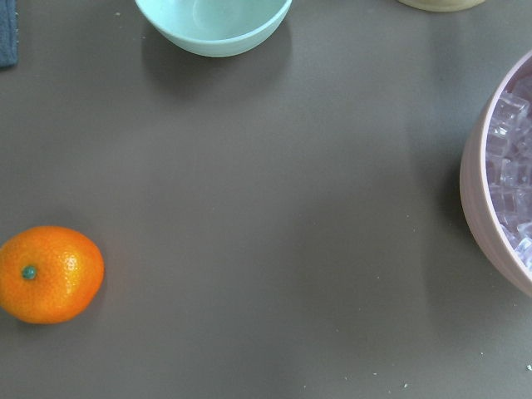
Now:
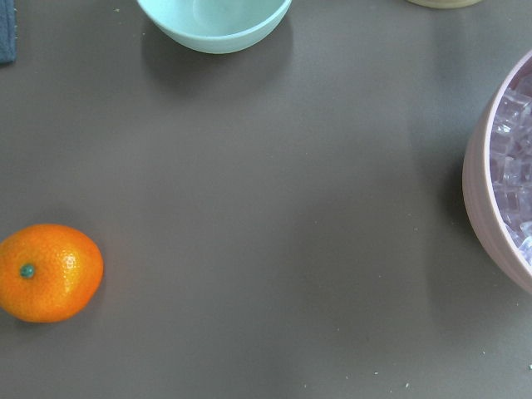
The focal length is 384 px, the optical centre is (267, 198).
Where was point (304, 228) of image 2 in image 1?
[303, 229]
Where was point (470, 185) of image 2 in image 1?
[467, 187]
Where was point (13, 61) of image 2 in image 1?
[14, 65]
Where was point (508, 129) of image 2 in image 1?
[504, 131]
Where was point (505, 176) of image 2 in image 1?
[502, 178]
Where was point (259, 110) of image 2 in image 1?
[259, 113]
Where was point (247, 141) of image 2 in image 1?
[246, 144]
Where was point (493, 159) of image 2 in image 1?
[490, 161]
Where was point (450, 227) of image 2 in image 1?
[448, 228]
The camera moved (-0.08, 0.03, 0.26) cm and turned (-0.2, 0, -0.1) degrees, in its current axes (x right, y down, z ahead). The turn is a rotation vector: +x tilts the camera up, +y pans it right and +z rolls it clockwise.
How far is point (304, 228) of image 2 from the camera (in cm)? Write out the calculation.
In image 1: (303, 229)
Lens distortion: small
With the camera's turn undone = (303, 229) rotated by (0.2, 0, 0.1) degrees = (303, 228)
Shift in x = 303 − 304 = -1 px, too small to triangulate
Depth ≈ 31.9 cm
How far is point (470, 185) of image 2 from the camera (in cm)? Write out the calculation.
In image 1: (467, 187)
Lens distortion: small
With the camera's turn undone = (467, 187) rotated by (0.2, 0, 0.1) degrees = (467, 186)
Shift in x = 467 − 470 = -3 px, too small to triangulate
Depth ≈ 24.8 cm
